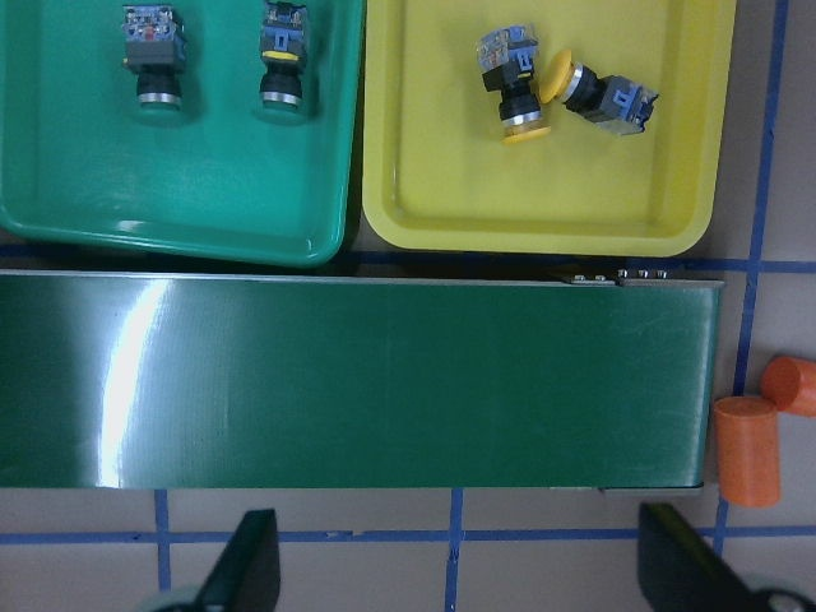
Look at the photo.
Am I supposed to move up or down in my camera frame to point at the green tray at (225, 179)?
(A) down
(B) up
Answer: (B)
how far till the fingertips are even with the orange cylinder at (746, 427)
(A) 2.7 inches
(B) 7.3 inches
(C) 11.9 inches
(D) 4.5 inches
Answer: (C)
How far to the side of the end effector does the green tray at (225, 179) lie?
(A) 6.0 inches right
(B) 6.0 inches left
Answer: (B)
Tool tip moves 17 inches along its heading. Still short of the green tray at (225, 179) afterwards?
(A) Yes
(B) No
Answer: (B)
